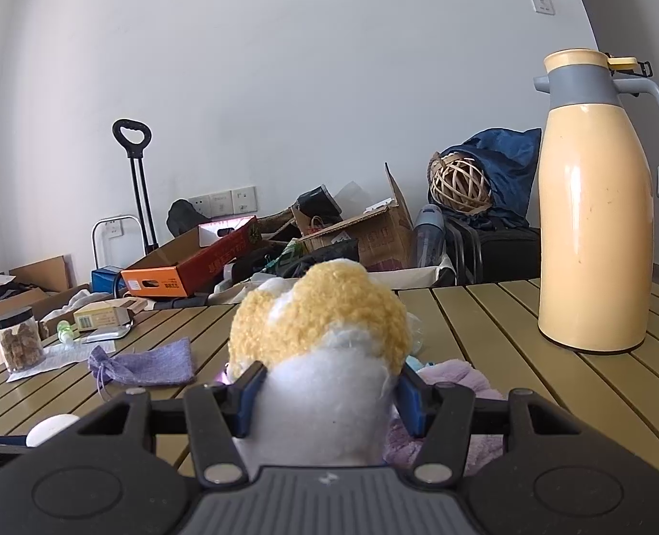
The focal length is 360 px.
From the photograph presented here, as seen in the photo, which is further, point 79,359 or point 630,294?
point 79,359

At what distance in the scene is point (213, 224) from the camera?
104.1 cm

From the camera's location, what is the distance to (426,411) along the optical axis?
8.9 centimetres

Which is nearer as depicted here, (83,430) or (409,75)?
(83,430)

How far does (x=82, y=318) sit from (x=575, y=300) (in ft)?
2.609

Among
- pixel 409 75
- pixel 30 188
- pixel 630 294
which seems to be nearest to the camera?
pixel 630 294

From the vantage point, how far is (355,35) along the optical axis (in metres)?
1.054

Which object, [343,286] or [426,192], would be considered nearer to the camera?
[343,286]

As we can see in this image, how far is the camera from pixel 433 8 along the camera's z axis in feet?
3.262

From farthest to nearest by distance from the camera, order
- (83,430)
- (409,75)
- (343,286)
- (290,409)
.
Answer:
(409,75) → (343,286) → (290,409) → (83,430)

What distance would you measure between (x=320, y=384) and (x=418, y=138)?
3.718 feet

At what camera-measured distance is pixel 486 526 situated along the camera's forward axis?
3.9cm

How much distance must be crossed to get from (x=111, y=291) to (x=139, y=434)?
1.313 meters

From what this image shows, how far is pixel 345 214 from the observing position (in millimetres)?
1047

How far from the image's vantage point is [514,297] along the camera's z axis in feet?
1.603

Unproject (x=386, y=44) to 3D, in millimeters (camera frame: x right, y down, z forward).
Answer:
(193, -771, 1048)

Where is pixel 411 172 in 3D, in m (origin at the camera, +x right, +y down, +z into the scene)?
(0.266, -0.313, 1.120)

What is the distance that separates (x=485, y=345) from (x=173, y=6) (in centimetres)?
158.7

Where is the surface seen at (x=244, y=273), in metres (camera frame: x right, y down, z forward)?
(-0.195, 0.012, 0.804)

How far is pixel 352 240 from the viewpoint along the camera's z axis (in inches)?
28.02

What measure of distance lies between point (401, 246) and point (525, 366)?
19.20 inches

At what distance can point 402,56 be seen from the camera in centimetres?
105.0

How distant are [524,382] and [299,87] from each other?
1138mm
